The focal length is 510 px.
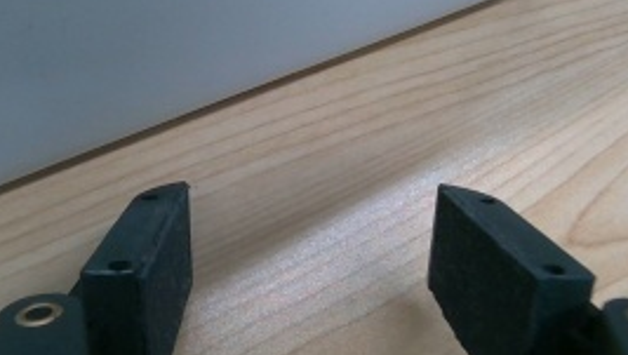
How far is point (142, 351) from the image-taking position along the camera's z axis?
0.076m

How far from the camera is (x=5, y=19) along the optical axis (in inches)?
4.26

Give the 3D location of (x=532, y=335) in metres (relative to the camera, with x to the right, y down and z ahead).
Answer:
(0.033, 0.024, 0.081)

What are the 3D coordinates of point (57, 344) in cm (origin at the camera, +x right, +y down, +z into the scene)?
(-3.3, 2.1, 6.2)

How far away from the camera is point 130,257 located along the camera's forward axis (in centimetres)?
7.7

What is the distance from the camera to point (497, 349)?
0.294 feet

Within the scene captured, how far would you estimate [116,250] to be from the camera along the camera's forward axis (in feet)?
0.259

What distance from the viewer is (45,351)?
61 millimetres

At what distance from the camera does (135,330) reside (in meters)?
0.075

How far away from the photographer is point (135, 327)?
7.5cm
